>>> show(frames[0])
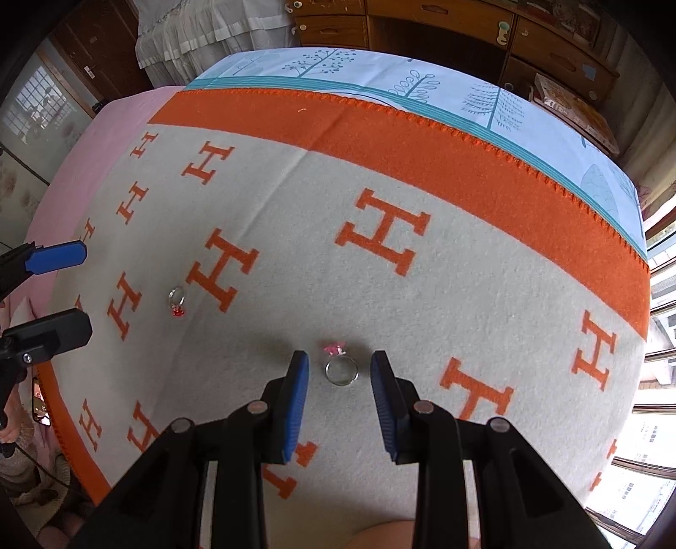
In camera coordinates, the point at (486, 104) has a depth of 17 cm.
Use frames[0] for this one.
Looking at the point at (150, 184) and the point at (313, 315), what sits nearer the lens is the point at (313, 315).
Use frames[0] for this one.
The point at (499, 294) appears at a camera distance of 13 cm.
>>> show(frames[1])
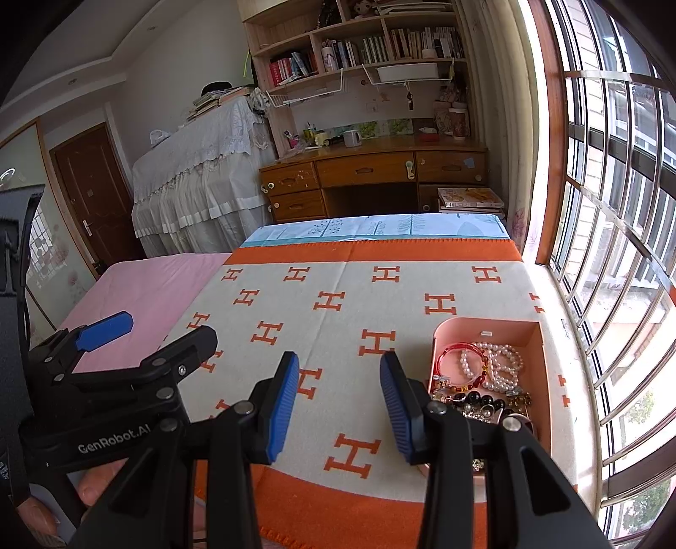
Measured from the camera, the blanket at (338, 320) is 38 cm away.
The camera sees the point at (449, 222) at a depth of 54 cm.
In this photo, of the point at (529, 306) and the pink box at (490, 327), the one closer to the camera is the pink box at (490, 327).
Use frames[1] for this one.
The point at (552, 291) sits 73 cm from the camera.
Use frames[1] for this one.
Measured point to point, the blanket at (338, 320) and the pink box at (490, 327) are 21 cm apart.
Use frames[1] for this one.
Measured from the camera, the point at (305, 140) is 152 cm away.
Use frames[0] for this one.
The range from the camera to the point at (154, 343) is 15 cm.
